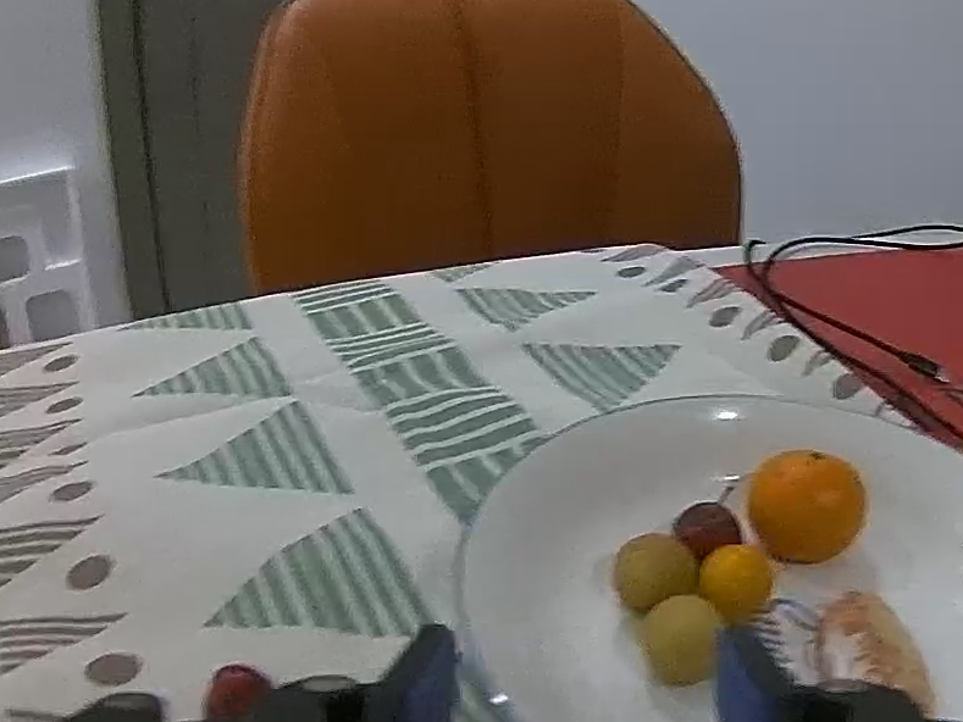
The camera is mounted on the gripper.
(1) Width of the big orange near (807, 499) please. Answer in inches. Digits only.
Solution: 1.6
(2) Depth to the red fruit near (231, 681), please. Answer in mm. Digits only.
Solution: 235
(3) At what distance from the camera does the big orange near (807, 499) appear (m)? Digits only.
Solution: 0.306
